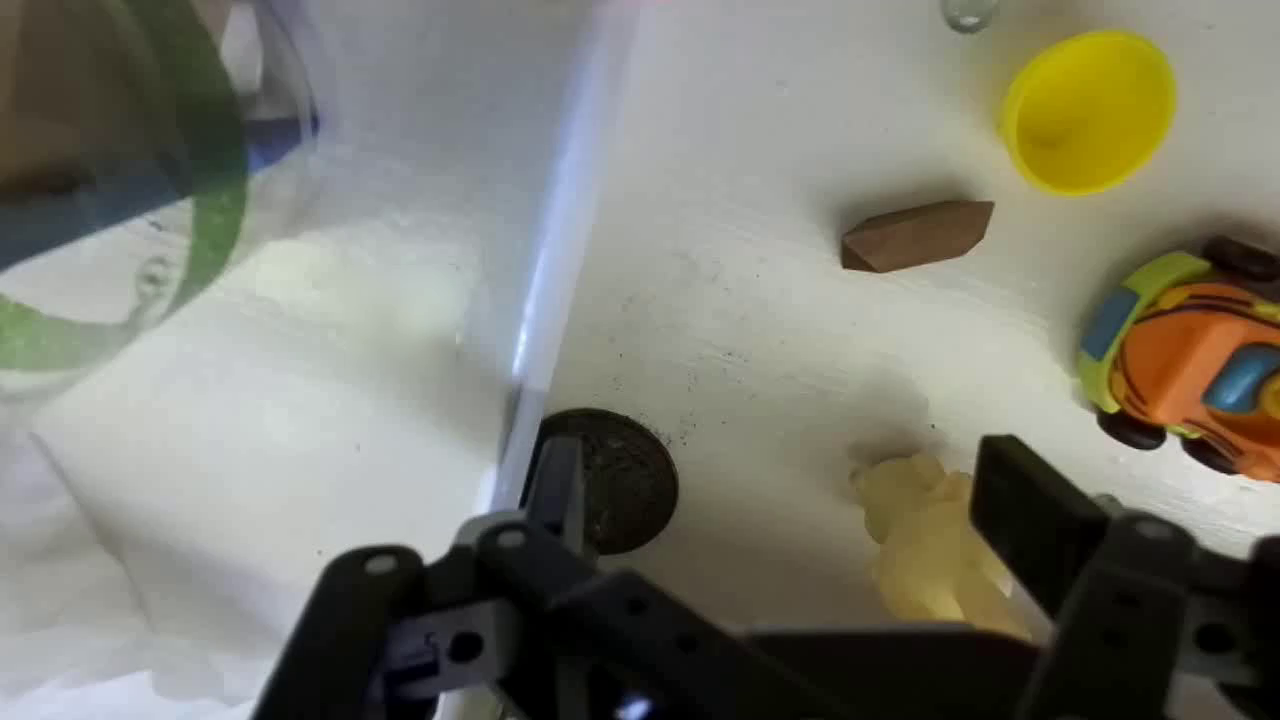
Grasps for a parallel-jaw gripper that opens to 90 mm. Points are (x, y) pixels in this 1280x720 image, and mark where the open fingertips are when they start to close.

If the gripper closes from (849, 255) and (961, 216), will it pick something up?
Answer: No

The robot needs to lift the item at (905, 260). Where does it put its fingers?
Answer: [[904, 186], [920, 281]]

